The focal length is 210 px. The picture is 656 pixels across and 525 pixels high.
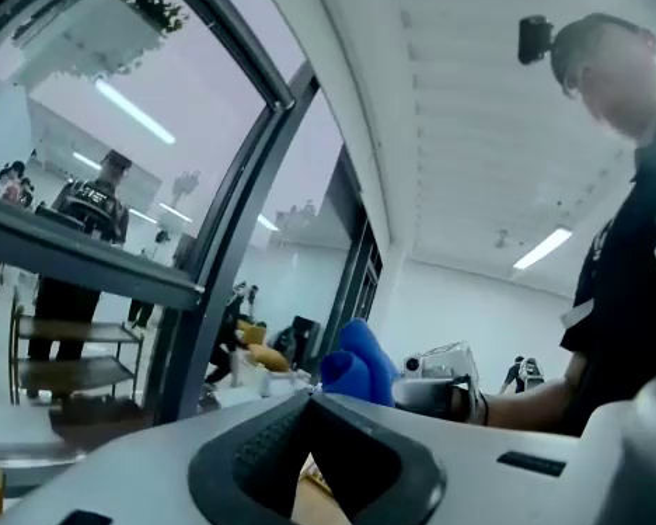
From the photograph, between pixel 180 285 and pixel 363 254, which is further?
pixel 363 254

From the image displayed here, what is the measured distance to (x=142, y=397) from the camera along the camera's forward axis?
0.509m

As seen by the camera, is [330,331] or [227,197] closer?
[227,197]

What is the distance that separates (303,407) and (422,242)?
12.903 feet

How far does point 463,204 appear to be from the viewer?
2429 mm

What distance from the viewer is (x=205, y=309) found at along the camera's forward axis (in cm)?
56.7

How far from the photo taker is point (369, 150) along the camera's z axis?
1.613 metres

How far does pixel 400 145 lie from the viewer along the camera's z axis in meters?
1.796

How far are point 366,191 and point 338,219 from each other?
393 mm

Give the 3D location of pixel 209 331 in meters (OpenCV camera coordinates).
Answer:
(-0.373, 0.214, 0.579)

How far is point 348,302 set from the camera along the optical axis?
7.188 feet

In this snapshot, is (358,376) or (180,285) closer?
(358,376)

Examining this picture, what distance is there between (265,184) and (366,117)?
1179 millimetres

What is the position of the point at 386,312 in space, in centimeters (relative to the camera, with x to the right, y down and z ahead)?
(84.7, 70.3, 296.2)

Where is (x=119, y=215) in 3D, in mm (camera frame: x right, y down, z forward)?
(-499, -134, 378)

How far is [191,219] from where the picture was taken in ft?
1.911

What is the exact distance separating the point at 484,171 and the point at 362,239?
146.0 cm

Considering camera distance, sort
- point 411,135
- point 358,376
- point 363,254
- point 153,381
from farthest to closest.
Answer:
point 363,254, point 411,135, point 153,381, point 358,376

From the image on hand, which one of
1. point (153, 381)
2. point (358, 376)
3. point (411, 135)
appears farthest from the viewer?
point (411, 135)

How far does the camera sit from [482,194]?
213.9cm

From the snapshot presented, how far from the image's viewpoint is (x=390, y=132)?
1.628 meters

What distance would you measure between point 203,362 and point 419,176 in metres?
2.631

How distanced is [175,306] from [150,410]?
0.462 metres
